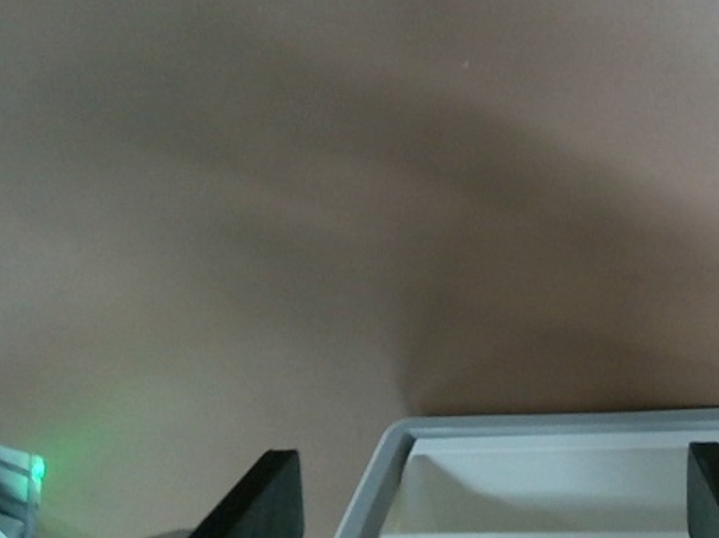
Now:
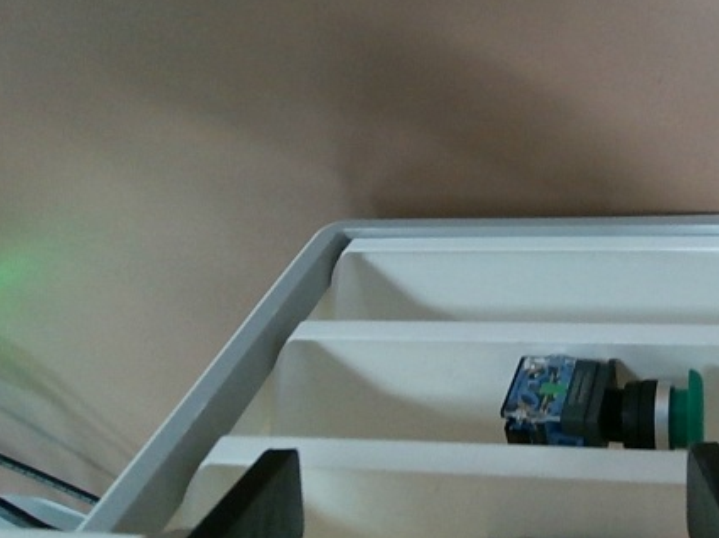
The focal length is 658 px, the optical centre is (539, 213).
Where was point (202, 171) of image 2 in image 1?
[274, 378]
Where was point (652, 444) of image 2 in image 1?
out of view
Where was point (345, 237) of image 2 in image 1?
[411, 438]
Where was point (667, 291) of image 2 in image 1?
hidden
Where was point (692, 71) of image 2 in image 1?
[714, 296]
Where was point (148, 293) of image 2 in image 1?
[215, 481]
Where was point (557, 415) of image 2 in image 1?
out of view
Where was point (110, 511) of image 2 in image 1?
out of view
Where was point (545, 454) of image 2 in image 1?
out of view
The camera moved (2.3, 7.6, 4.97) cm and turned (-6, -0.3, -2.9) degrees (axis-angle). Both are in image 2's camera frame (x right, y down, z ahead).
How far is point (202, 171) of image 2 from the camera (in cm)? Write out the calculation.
In image 1: (274, 378)
Lens distortion: small
Without the rotation = (274, 378) rotated by (6, 0.3, 2.9) degrees = (277, 293)
Shift in y = 293 − 171 = 122 px
Pixels from centre = 293 − 213 = 80 px
Depth = (focal length × move down − pixels from centre × move ahead) / shift = (658 × 7.6 − 80 × 4.97) / 122 = (5000.8 − 397.6) / 122 = 4603.2 / 122 = 37.7 cm
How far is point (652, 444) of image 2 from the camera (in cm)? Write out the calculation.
In image 1: out of view, so can't triangulate
Estimated depth ≈ 25.0 cm
